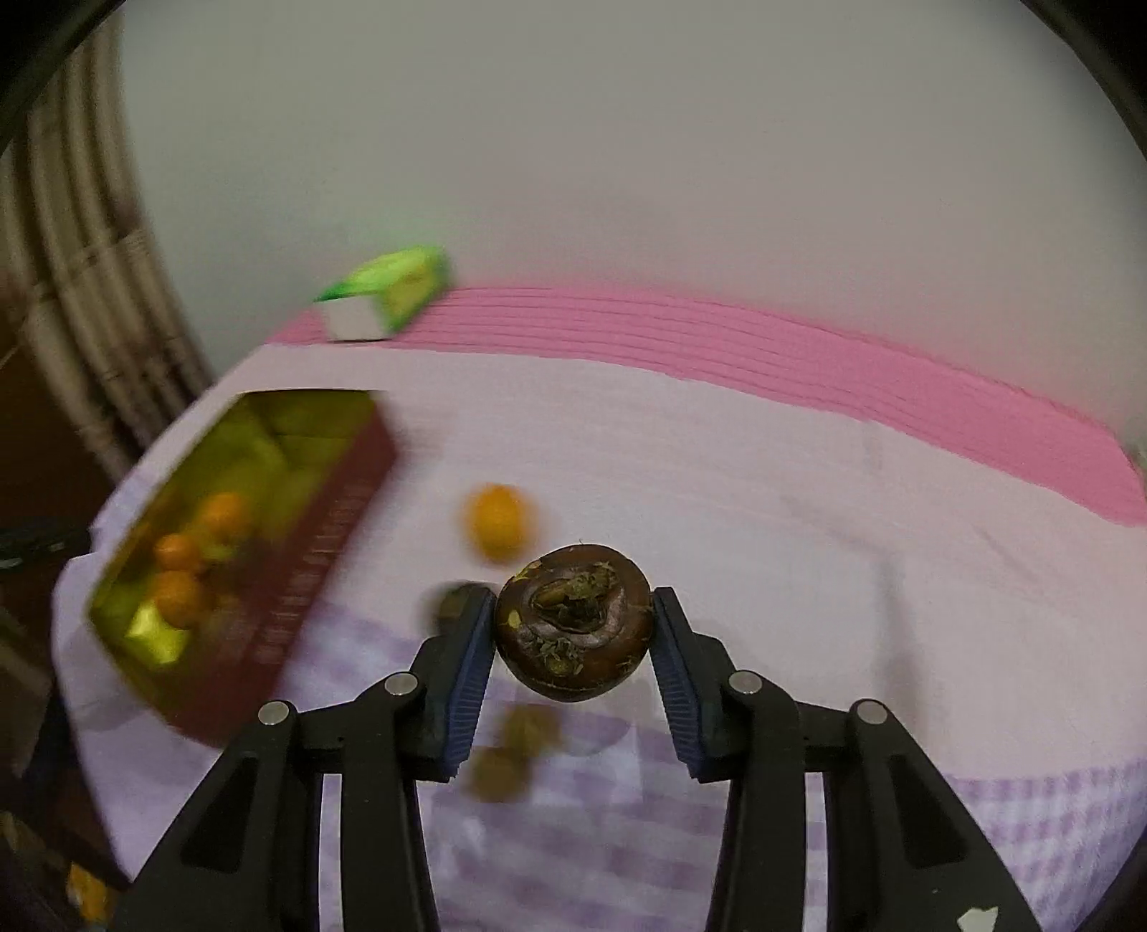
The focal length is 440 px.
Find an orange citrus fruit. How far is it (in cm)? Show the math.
Position in the image: (498, 525)
Opposite edges: (500, 484), (500, 564)
Apparent span = 564 - 484 = 80 px
True span ≈ 3.9 cm
Depth = focal length * true span / apparent span = 440 * 3.9 / 80 = 21.4 cm
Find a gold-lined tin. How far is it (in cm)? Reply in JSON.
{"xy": [238, 444], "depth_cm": 30.1}
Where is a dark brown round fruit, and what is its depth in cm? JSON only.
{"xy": [573, 621], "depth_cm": 10.1}
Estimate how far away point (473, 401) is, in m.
0.319
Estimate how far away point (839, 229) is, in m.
0.293
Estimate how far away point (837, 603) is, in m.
0.183
